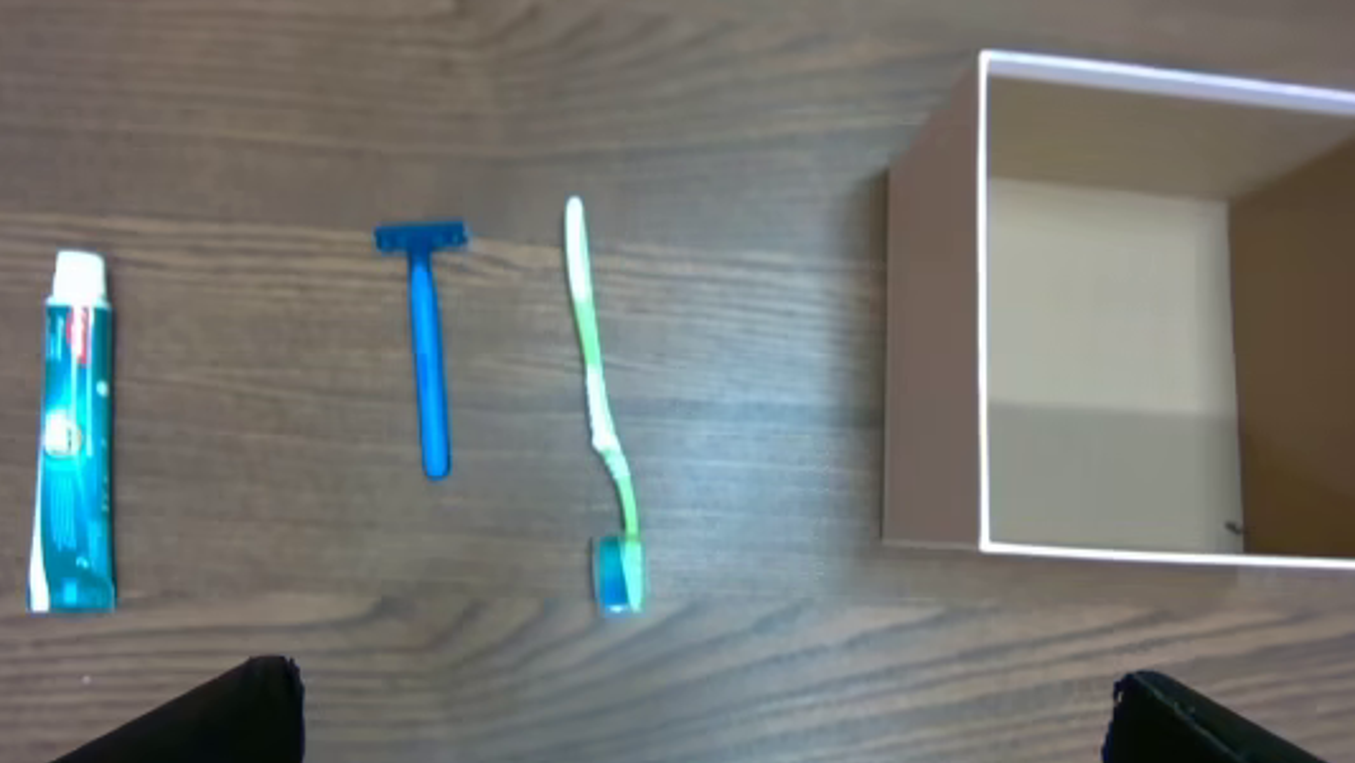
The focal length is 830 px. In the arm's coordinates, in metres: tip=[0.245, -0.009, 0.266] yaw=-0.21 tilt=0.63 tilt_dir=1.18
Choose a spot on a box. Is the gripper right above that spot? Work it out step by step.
Box: pixel (1168, 405)
Going straight down, the gripper lands at: (625, 582)
Offset right in the image: about 0.268 m
Offset up in the image: about 0.086 m
Image right, in the arm's axes = (cos(yaw), sin(yaw)) = (cos(-0.21), sin(-0.21)) = (0.978, -0.208)
Image up, in the arm's axes = (-sin(yaw), cos(yaw)) = (0.208, 0.978)
Move = offset right * image right + offset up * image up = 0.268 * (0.978, -0.208) + 0.086 * (0.208, 0.978) = (0.280, 0.028) m
Goal = tip + move = (0.245, -0.009) + (0.280, 0.028) = (0.525, 0.019) m
Distance to move = sqrt(0.280^2 + 0.028^2) = 0.281 m
Lined up (within 0.02 m)? 0.281 >= 0.02, so no
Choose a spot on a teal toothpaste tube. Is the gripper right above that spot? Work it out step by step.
Teal toothpaste tube: pixel (72, 553)
Going straight down, the gripper lands at: (625, 582)
Offset right in the image: about -0.223 m
Offset up in the image: about 0.011 m
Image right, in the arm's axes = (cos(yaw), sin(yaw)) = (cos(-0.21), sin(-0.21)) = (0.978, -0.208)
Image up, in the arm's axes = (-sin(yaw), cos(yaw)) = (0.208, 0.978)
Move = offset right * image right + offset up * image up = -0.223 * (0.978, -0.208) + 0.011 * (0.208, 0.978) = (-0.216, 0.057) m
Goal = tip + move = (0.245, -0.009) + (-0.216, 0.057) = (0.029, 0.048) m
Distance to move = sqrt((-0.216)^2 + 0.057^2) = 0.223 m
Lined up (within 0.02 m)? 0.223 >= 0.02, so no
